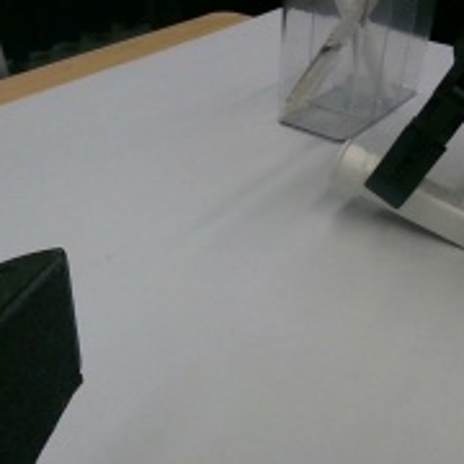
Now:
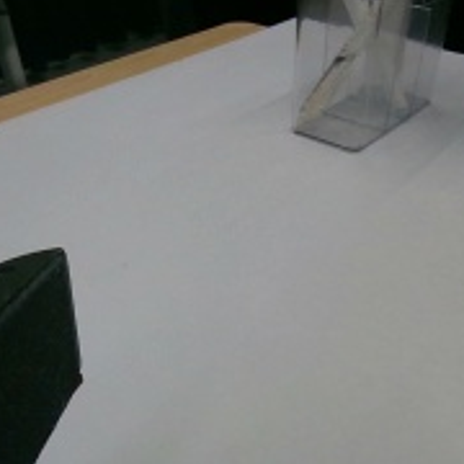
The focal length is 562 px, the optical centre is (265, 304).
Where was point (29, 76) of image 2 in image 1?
[11, 65]
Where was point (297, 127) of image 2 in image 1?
[283, 118]
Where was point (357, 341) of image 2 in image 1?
[343, 333]
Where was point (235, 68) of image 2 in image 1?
[221, 58]
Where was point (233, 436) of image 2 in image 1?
[218, 430]
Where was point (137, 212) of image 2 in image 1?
[121, 203]
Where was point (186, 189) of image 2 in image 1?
[171, 180]
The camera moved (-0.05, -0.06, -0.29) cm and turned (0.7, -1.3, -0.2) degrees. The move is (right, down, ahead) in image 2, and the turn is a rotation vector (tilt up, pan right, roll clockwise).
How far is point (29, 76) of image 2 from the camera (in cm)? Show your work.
Match in image 1: (11, 65)
Lens distortion: small
Without the rotation = (11, 65) rotated by (-0.7, 1.3, 0.2) degrees = (28, 75)
Parallax in x = 28 - 29 = -1 px, too small to triangulate
Depth ≈ 190.0 cm
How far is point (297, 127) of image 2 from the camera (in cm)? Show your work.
Match in image 1: (283, 118)
Lens distortion: small
Without the rotation = (283, 118) rotated by (-0.7, 1.3, 0.2) degrees = (296, 125)
Parallax in y = 125 - 127 = -2 px, too small to triangulate
Depth ≈ 42.2 cm
